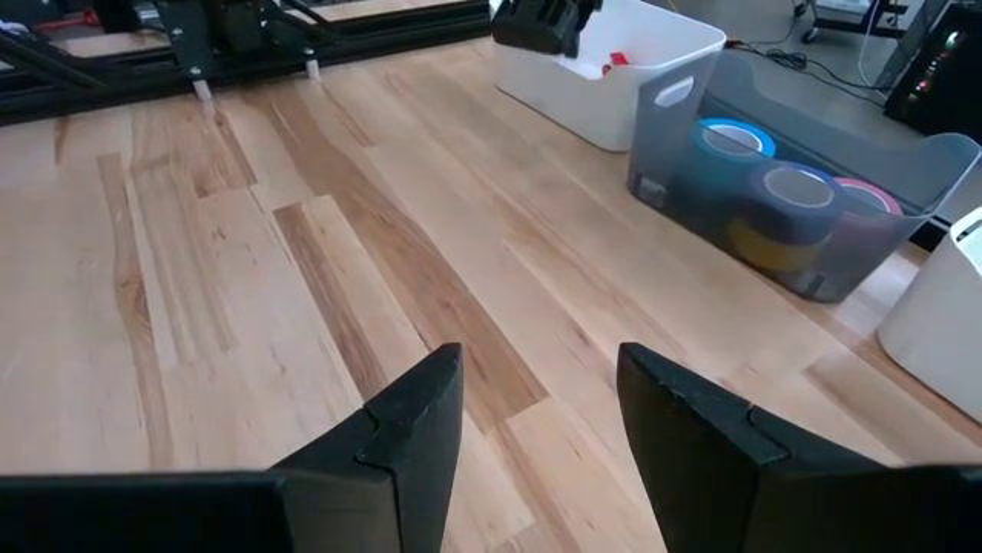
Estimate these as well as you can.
The white bin located at (588, 100) left of the gripper?
a) Yes
b) No
Answer: b
How deep is the white bin located at (588, 100) relative to the fingertips, in the gripper's pointing direction?
a) 3 inches
b) 5 inches
c) 14 inches
d) 8 inches
Answer: c
